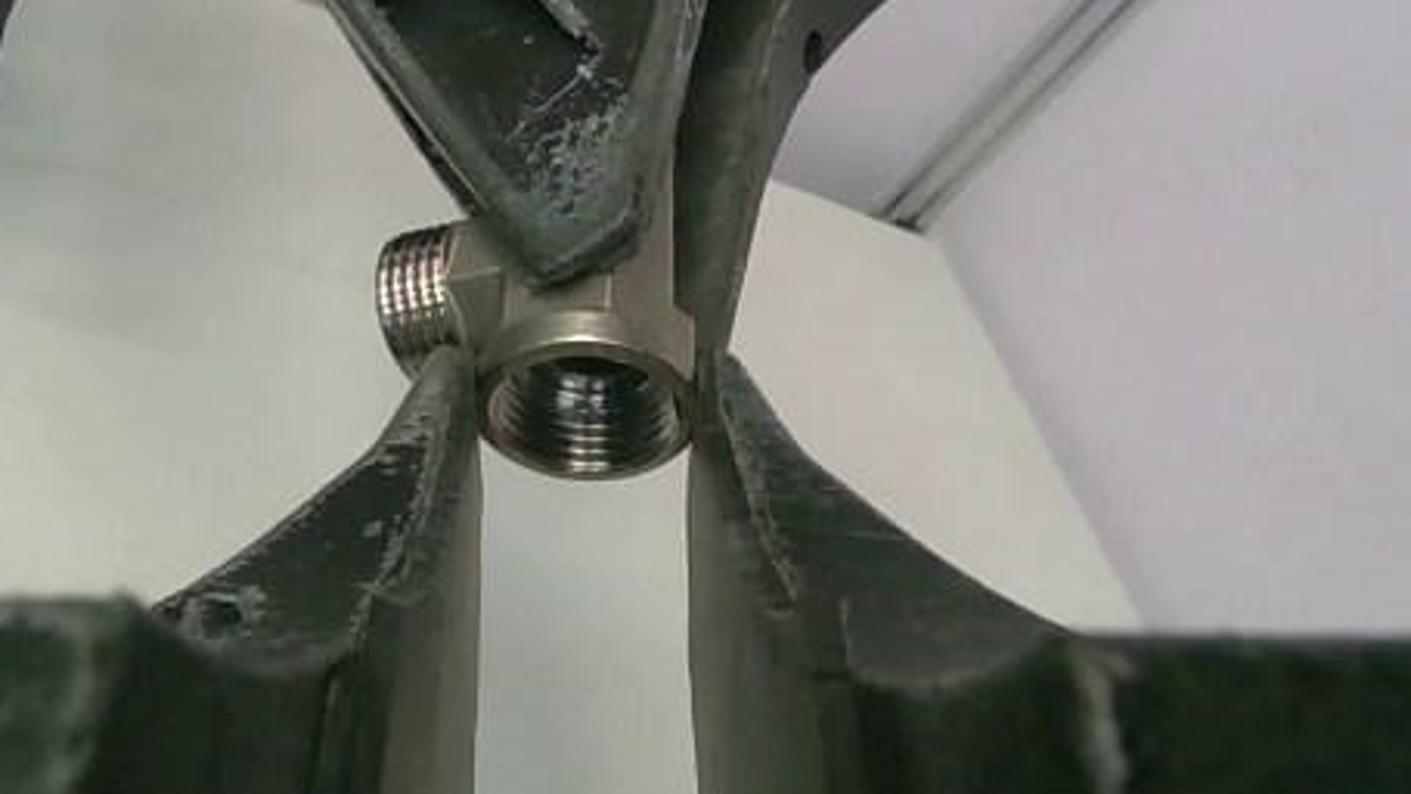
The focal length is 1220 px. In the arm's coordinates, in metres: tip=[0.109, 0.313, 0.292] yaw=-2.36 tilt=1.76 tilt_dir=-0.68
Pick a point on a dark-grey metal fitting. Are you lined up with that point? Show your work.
Dark-grey metal fitting: at (587, 364)
Spot straight below the gripper: (592, 378)
Error right in the image ~ -0.004 m
Error up in the image ~ -0.006 m
Image right, in the arm's axes = (cos(yaw), sin(yaw)) = (cos(-2.36), sin(-2.36)) = (-0.710, -0.704)
Image up, in the arm's axes = (-sin(yaw), cos(yaw)) = (0.704, -0.710)
Move = error right * image right + error up * image up = -0.004 * (-0.710, -0.704) + (-0.006) * (0.704, -0.710) = (-0.001, 0.007) m
Goal = tip + move = (0.109, 0.313) + (-0.001, 0.007) = (0.108, 0.320) m
Length of the move = sqrt((-0.001)**2 + 0.007**2) = 0.007 m
Lined up (within 0.02 m)? 0.007 < 0.02, so yes
